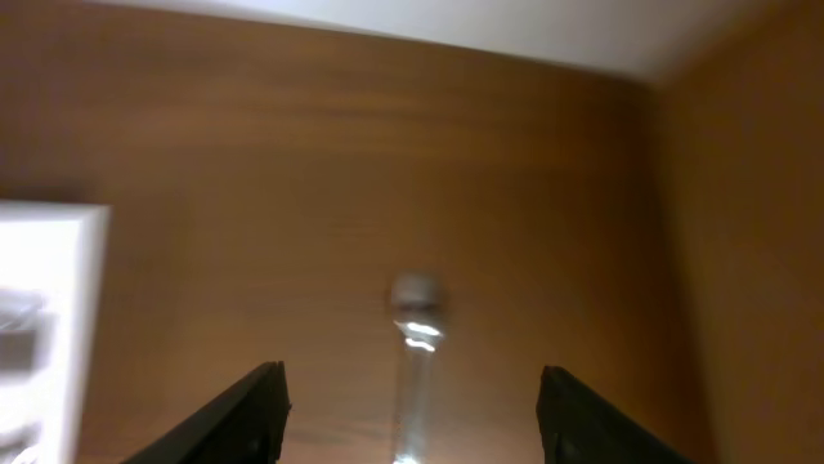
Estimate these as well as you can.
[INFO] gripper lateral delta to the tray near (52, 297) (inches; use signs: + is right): -9.9
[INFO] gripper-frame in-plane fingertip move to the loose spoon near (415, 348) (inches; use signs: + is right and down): (0.2, 7.8)
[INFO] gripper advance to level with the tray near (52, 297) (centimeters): 17.2
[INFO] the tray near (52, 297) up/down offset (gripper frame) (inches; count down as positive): 3.6
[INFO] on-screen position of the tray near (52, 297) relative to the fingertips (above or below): above
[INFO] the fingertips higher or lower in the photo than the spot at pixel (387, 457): higher
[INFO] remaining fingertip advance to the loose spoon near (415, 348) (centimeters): 24.5
